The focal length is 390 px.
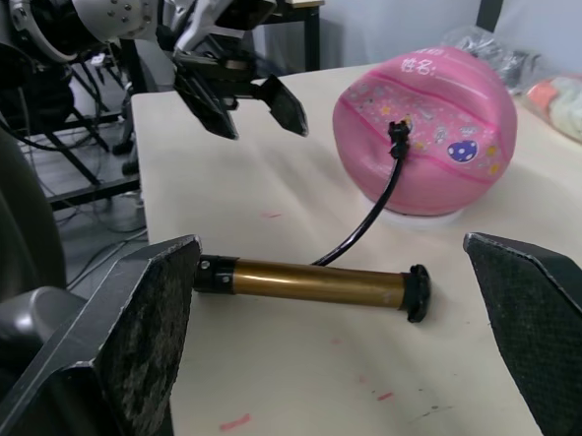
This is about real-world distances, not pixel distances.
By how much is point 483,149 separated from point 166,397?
1.059 feet

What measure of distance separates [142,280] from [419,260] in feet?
1.096

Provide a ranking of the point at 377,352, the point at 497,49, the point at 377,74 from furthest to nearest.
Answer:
the point at 497,49, the point at 377,74, the point at 377,352

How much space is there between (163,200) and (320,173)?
195mm

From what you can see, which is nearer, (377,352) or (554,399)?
(554,399)

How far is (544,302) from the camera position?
0.227ft

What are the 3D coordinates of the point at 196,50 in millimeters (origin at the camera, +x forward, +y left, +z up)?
(314, 76, 135)

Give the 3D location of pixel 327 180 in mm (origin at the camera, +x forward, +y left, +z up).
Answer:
(484, -46, 46)

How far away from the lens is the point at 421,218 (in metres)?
0.403

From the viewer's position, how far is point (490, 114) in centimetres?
32.3

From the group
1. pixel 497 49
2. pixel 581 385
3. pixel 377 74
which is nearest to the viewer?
pixel 581 385

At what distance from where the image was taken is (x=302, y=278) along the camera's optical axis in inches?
11.93

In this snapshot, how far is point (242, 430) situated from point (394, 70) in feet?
1.074

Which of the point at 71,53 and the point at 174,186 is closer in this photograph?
the point at 71,53

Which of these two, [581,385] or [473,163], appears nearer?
[581,385]

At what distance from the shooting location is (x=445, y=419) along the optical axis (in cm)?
24.3

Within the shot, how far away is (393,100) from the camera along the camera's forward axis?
377mm

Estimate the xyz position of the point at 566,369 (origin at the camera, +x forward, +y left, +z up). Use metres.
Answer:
(0.064, -0.047, -0.026)

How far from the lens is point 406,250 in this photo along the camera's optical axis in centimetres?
37.8

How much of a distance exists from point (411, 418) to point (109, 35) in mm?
403

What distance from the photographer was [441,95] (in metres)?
0.347

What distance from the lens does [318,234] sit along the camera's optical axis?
1.319 feet

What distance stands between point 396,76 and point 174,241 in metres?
0.330
